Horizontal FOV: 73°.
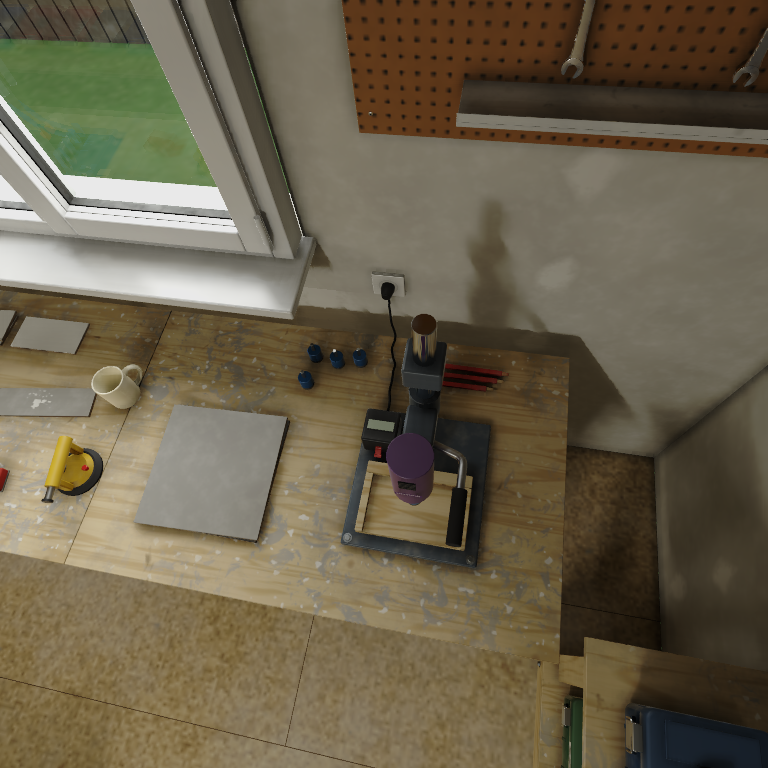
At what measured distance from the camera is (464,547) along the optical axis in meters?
1.104

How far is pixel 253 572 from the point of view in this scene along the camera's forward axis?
45.43 inches

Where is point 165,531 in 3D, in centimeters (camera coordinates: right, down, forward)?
(-50.5, 34.1, 120.9)

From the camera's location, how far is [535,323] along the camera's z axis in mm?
1396

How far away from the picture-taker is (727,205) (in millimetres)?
955

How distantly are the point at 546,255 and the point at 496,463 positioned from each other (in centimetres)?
48.5

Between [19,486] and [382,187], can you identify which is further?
[19,486]

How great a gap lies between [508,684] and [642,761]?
0.962 meters

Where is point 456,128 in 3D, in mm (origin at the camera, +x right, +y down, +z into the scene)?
(123, -435, 890)

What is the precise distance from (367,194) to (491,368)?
52.9 cm

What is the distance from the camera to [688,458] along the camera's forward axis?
5.779 ft

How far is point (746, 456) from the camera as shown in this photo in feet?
4.645

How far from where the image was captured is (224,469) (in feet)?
4.089

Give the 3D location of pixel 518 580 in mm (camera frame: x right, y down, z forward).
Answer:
(285, 416, 1106)

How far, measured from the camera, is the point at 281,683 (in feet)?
5.951

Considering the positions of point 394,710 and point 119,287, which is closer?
point 119,287

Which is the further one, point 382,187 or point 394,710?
point 394,710

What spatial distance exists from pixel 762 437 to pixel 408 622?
103.1 cm

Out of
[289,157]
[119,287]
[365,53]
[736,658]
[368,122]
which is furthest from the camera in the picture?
[736,658]

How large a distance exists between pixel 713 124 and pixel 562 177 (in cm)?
27.1

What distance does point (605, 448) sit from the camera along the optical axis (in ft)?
6.794

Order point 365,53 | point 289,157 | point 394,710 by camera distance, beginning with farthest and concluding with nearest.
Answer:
point 394,710
point 289,157
point 365,53

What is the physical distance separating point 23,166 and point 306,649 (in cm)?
166.1
